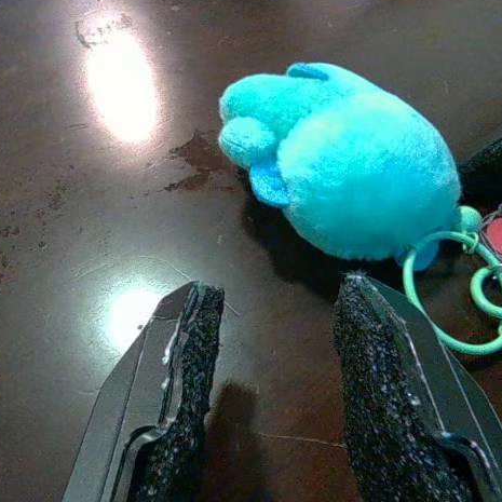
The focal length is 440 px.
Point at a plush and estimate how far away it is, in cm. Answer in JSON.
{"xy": [335, 151], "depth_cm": 13.5}
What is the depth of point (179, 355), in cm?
8.0
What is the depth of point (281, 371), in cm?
13.5
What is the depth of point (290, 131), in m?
0.147
